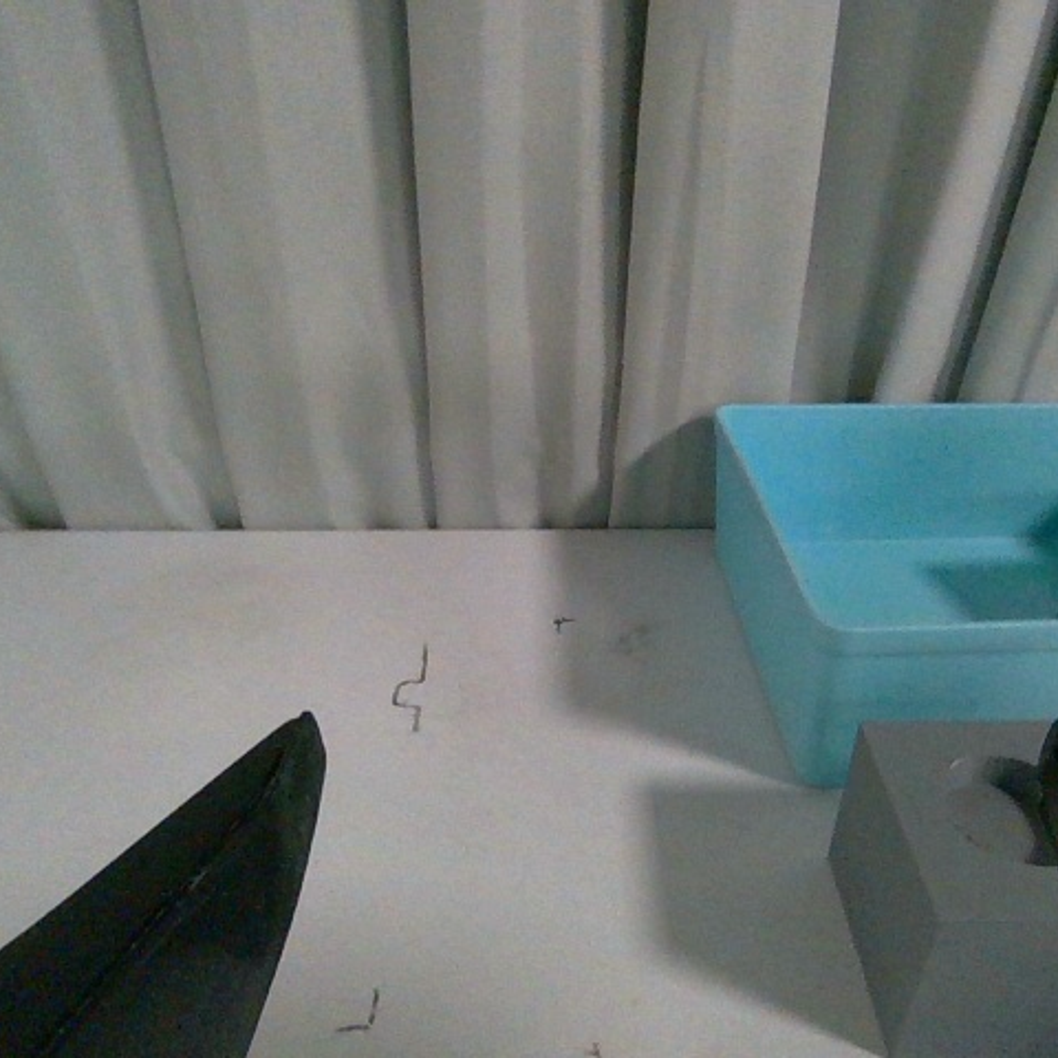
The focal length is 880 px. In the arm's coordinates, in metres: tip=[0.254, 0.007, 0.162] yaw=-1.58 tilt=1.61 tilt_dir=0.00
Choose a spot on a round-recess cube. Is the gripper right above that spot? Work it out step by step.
Round-recess cube: at (970, 904)
Spot straight below the gripper: below the image
Offset right in the image ≈ 0.118 m
Offset up in the image ≈ 0.108 m
Image right, in the arm's axes = (cos(yaw), sin(yaw)) = (cos(-1.58), sin(-1.58)) = (-0.009, -1.000)
Image up, in the arm's axes = (-sin(yaw), cos(yaw)) = (1.000, -0.009)
Move = offset right * image right + offset up * image up = 0.118 * (-0.009, -1.000) + 0.108 * (1.000, -0.009) = (0.107, -0.119) m
Goal = tip + move = (0.254, 0.007) + (0.107, -0.119) = (0.361, -0.112) m
Distance to move = sqrt(0.107^2 + (-0.119)^2) = 0.160 m
Lined up (within 0.02 m)? 0.160 >= 0.02, so no
